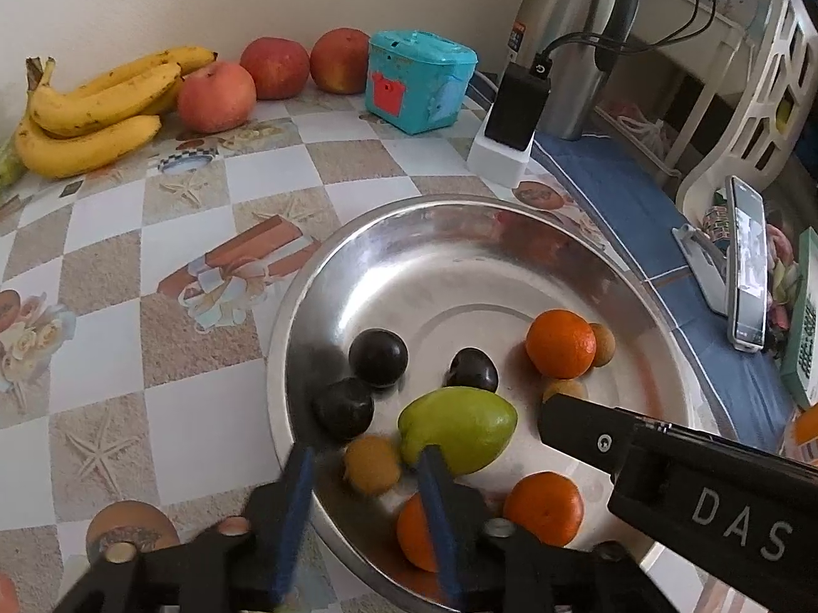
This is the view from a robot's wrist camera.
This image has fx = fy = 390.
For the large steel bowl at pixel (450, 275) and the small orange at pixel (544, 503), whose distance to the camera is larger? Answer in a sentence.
In this photo, of the large steel bowl at pixel (450, 275) and the small orange at pixel (544, 503), the more distant one is the large steel bowl.
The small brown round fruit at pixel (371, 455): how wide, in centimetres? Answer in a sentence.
The estimated width of the small brown round fruit at pixel (371, 455) is 2.2 cm.
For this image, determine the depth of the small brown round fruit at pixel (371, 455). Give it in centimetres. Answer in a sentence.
Looking through the camera, the small brown round fruit at pixel (371, 455) is about 15.3 cm away.
